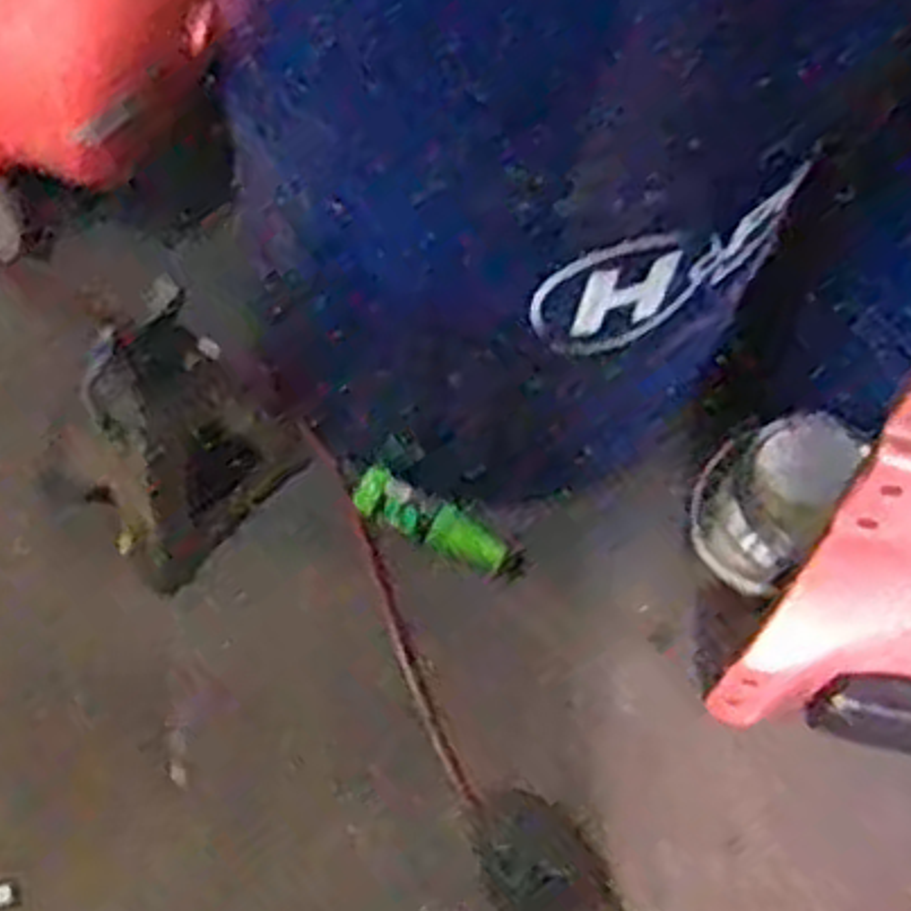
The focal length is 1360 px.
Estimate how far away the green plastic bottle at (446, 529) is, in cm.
151.9
